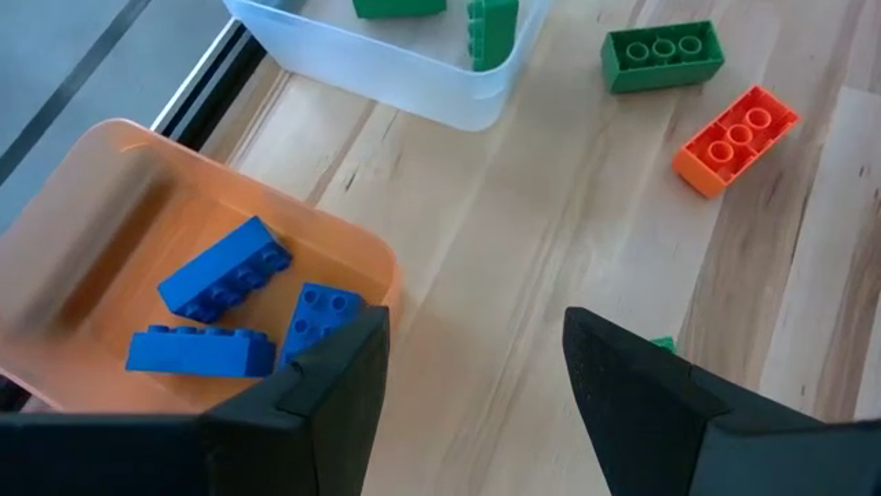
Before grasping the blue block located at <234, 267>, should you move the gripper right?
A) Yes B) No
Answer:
B) No
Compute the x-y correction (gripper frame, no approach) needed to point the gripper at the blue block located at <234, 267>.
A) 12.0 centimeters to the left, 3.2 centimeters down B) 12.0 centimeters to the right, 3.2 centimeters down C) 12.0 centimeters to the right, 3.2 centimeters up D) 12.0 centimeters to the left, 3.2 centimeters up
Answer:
A) 12.0 centimeters to the left, 3.2 centimeters down
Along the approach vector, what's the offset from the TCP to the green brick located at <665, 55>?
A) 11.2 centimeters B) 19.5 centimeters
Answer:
B) 19.5 centimeters
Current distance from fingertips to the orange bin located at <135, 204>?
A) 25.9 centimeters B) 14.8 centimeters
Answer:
A) 25.9 centimeters
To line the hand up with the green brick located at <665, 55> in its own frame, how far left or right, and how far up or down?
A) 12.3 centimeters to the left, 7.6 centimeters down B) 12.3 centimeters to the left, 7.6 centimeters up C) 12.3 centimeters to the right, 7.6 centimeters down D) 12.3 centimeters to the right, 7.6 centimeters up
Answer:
D) 12.3 centimeters to the right, 7.6 centimeters up
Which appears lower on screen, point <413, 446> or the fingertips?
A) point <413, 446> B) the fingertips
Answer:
A) point <413, 446>
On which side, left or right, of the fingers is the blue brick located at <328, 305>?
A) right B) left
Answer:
B) left
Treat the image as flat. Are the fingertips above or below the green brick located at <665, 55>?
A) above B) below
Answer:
B) below
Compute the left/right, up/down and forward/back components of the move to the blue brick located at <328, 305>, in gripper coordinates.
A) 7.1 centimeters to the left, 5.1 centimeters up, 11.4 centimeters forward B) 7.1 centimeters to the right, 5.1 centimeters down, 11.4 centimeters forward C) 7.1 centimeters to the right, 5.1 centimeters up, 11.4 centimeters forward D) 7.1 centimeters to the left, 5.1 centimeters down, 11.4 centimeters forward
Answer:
D) 7.1 centimeters to the left, 5.1 centimeters down, 11.4 centimeters forward
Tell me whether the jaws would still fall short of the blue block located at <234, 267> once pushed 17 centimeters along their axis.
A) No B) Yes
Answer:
A) No
